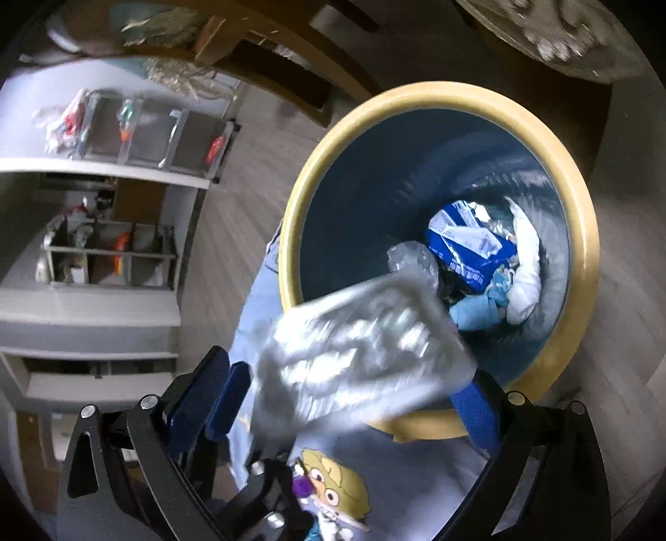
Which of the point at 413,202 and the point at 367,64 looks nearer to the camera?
the point at 413,202

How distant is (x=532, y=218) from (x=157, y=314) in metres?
2.198

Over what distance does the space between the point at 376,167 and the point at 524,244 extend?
0.611 ft

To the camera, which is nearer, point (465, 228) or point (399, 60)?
point (465, 228)

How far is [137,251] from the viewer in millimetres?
1626

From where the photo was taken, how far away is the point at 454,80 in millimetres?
356

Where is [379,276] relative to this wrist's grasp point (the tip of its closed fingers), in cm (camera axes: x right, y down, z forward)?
(5.8, -3.4, 20.0)

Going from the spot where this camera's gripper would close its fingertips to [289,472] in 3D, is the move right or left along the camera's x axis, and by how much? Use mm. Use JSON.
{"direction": "left", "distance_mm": 22}

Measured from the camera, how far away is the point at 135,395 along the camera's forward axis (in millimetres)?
1834

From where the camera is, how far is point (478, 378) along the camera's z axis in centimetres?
7.5

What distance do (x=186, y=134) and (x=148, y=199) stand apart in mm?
2141

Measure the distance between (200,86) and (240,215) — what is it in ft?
1.781

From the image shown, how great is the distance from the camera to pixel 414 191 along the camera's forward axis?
0.292 metres

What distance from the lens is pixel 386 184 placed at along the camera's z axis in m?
0.262

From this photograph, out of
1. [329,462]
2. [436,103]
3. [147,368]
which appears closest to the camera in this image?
[436,103]

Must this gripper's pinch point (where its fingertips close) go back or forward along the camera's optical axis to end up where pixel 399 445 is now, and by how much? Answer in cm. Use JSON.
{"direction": "forward", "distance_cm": 4.5}

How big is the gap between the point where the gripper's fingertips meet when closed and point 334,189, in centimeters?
16.5

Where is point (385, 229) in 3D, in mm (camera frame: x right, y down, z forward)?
(65, -57, 315)

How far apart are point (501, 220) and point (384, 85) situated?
43.9 cm

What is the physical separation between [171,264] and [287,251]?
2.154 meters

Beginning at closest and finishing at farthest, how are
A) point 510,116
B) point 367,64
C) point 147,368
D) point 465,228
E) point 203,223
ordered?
1. point 510,116
2. point 465,228
3. point 367,64
4. point 203,223
5. point 147,368

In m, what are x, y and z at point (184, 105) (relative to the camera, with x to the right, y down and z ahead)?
(-0.769, -0.873, 0.935)

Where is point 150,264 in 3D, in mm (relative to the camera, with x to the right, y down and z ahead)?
(-1780, -97, 2033)

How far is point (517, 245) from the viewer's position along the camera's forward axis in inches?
9.32

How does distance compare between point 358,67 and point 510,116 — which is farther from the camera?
point 358,67

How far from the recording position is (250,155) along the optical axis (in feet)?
3.041

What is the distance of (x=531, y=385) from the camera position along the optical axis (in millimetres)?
94
